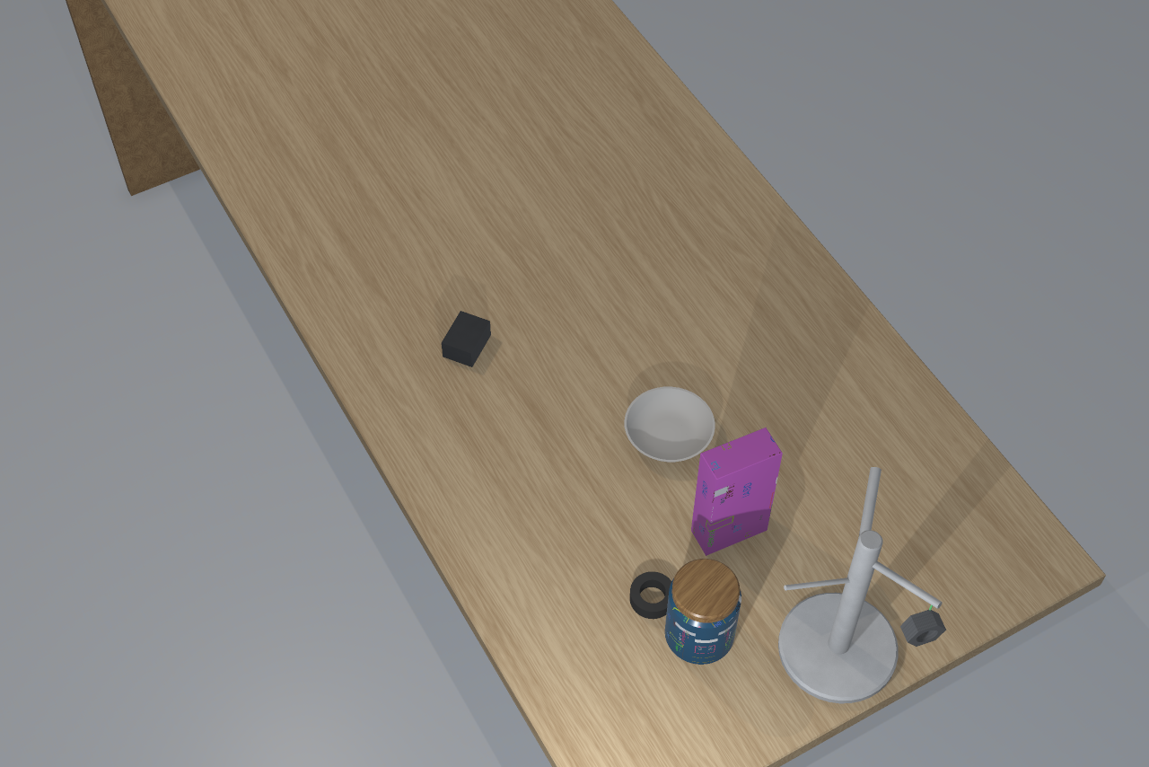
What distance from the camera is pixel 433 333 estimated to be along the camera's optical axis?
220.9cm

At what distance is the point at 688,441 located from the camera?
2103 mm

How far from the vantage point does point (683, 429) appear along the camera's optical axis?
6.935 feet

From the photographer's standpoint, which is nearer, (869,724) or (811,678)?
(811,678)

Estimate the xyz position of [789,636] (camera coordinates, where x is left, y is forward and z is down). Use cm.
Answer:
(-25.8, 193.0, 30.3)

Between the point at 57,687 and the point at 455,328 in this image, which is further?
the point at 57,687

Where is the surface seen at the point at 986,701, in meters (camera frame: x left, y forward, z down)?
(-0.709, 2.763, 0.547)

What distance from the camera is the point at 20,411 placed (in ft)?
10.187

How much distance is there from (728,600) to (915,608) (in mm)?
275

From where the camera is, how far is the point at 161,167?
3.411 meters

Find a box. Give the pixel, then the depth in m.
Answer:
(735,490), 1.905 m

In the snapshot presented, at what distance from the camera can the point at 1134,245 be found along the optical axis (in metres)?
3.357

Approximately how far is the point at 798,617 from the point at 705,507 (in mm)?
174

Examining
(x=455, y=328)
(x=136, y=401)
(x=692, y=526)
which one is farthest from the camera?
(x=136, y=401)

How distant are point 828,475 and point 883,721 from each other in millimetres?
830

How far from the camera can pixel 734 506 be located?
1936 millimetres

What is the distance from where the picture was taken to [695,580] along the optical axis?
185.3cm

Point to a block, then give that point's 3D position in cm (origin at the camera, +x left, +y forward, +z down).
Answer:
[466, 339], at (14.6, 216.4, -6.0)

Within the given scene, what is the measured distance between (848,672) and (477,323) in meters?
0.681
